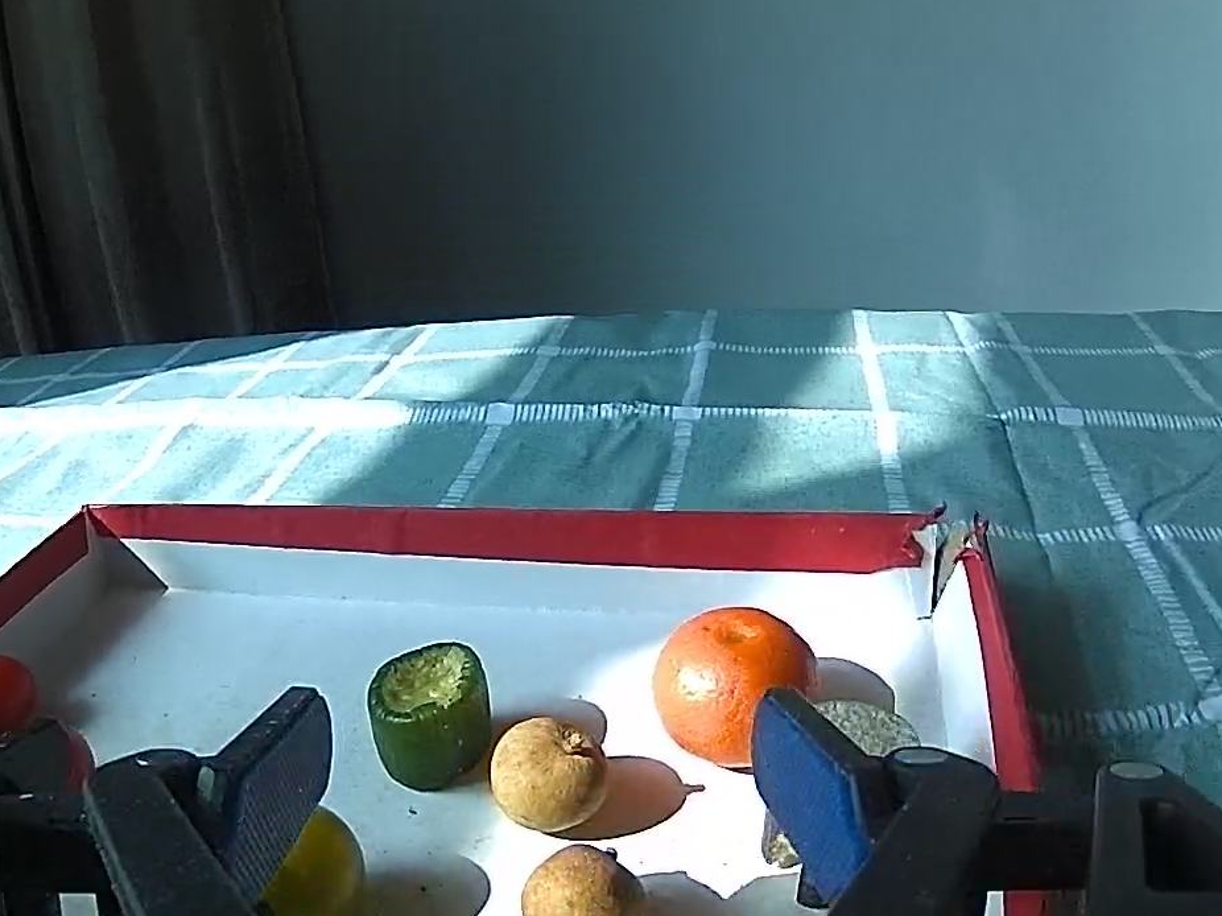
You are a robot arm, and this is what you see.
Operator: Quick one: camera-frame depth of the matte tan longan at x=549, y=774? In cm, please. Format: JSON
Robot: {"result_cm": 22.7}
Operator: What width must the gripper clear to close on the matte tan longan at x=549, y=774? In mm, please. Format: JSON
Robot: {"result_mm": 29}
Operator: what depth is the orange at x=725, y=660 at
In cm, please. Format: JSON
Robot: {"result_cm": 24.1}
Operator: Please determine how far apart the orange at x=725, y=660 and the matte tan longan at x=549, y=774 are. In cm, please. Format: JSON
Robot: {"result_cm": 5.2}
